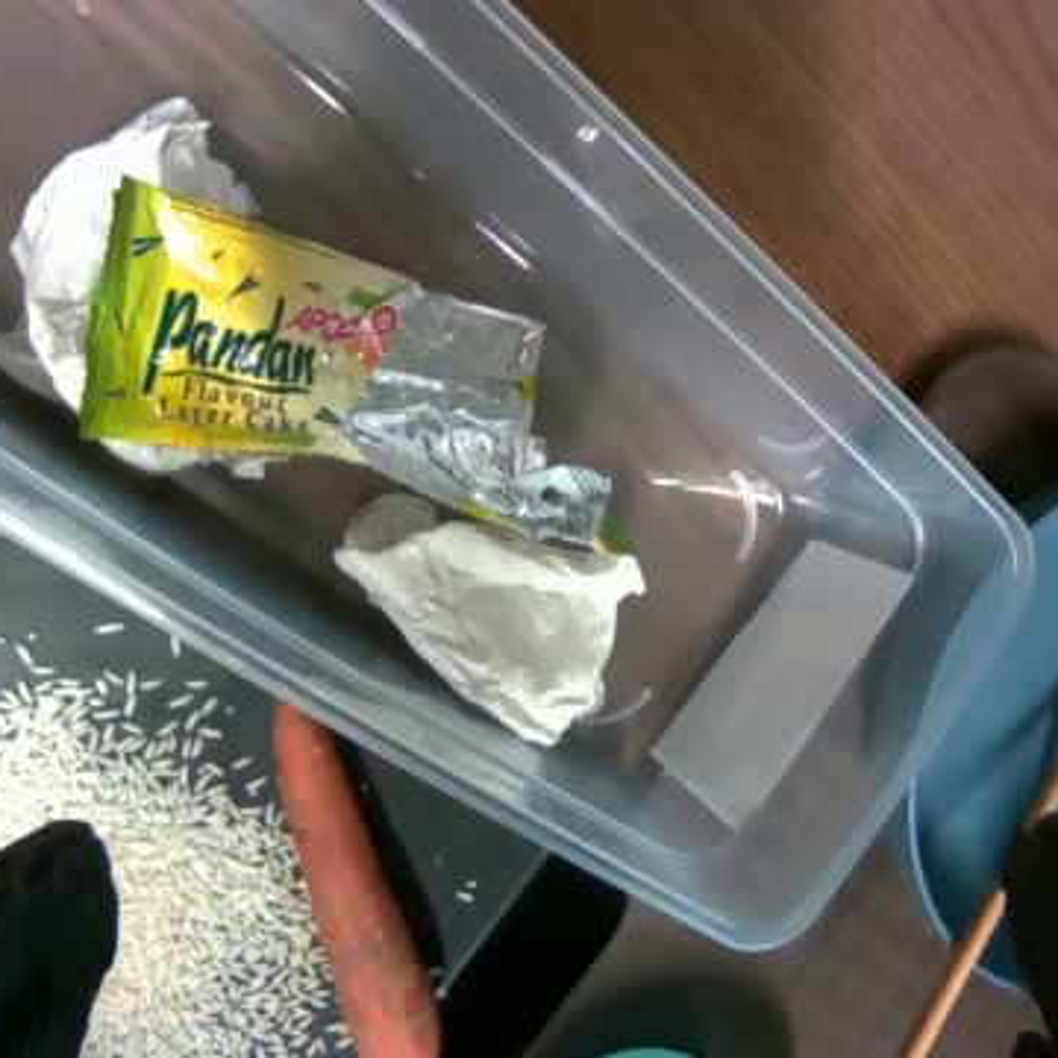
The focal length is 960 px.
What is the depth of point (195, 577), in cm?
23.5
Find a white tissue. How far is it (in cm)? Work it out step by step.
Pixel: (498, 601)
Endpoints: (335, 556), (604, 658)
Apparent size = √((604 - 335)² + (658 - 556)²) = 288 px
Physical size ≈ 8.1 cm
Distance = focal length · physical size / apparent size = 960 · 8.1 / 288 = 27.0 cm
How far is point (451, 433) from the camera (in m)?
0.25
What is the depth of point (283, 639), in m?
0.23
